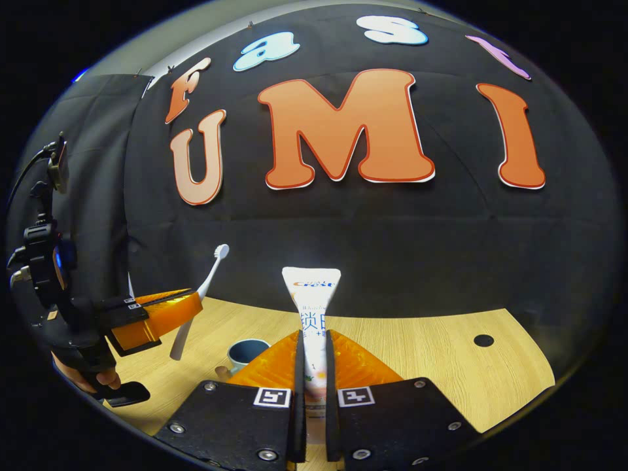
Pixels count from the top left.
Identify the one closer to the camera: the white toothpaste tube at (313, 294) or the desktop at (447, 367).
The white toothpaste tube.
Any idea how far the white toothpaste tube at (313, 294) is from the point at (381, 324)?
17.5 in.
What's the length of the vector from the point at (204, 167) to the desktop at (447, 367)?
33.6 in.
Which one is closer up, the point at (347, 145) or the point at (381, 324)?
The point at (347, 145).
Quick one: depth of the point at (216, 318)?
24.1 in.
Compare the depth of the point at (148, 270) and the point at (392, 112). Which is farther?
The point at (148, 270).
